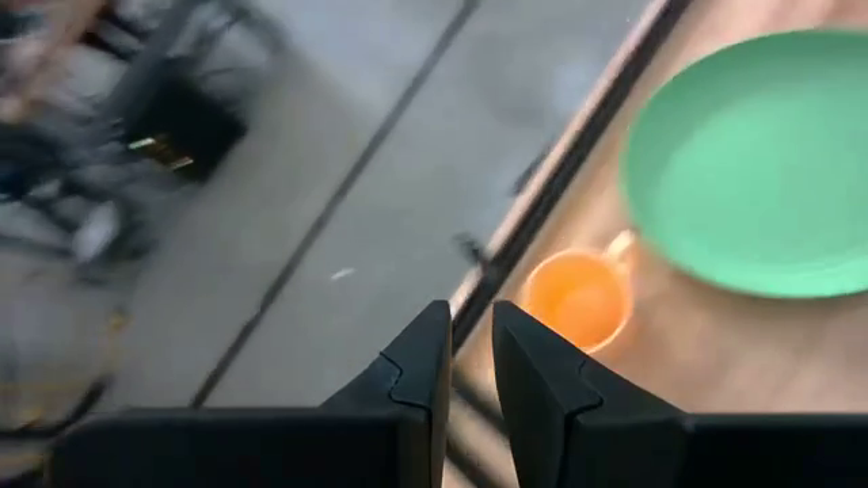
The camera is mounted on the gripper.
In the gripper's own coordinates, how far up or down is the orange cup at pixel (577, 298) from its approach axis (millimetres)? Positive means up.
-136

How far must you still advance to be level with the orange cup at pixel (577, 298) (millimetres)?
287

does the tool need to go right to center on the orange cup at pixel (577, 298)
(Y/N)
Y

